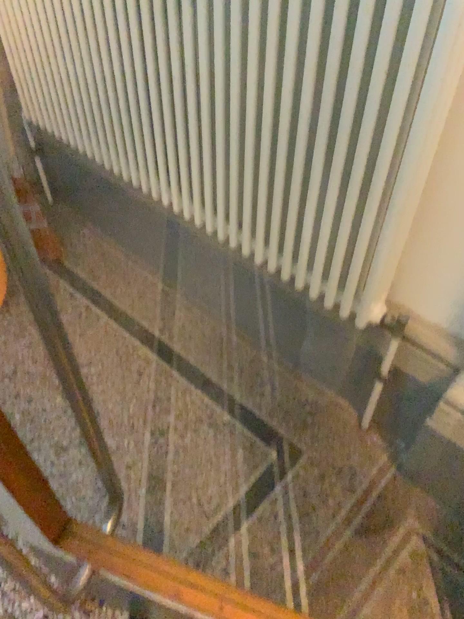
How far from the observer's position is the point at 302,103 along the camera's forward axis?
101 cm

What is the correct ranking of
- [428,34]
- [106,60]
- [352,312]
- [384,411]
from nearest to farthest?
1. [428,34]
2. [352,312]
3. [106,60]
4. [384,411]

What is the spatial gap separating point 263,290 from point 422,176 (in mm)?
893

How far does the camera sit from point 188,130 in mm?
1293

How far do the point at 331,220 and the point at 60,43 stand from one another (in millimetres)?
1002

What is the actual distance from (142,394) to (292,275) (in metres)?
0.64

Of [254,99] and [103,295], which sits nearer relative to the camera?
[254,99]

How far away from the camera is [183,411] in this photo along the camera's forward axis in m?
1.56

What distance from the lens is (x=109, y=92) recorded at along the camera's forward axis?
1426 mm

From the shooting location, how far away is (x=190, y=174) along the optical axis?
1.41 m

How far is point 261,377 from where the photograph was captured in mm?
1631

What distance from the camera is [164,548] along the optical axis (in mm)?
1294

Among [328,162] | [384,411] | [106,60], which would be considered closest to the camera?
[328,162]

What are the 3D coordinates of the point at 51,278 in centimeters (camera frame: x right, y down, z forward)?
(-67, -9, 191)

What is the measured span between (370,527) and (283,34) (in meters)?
1.16

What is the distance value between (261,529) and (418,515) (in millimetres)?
406

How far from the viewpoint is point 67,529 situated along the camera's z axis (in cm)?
89

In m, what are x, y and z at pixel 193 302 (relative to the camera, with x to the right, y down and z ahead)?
(-0.14, 0.00, 1.87)

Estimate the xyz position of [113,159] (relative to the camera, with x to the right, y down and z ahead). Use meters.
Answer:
(-0.37, -0.46, 1.65)

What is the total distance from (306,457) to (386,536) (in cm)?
28

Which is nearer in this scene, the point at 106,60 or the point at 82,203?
the point at 106,60

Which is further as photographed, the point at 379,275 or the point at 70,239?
the point at 70,239

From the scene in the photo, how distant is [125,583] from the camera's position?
905 mm
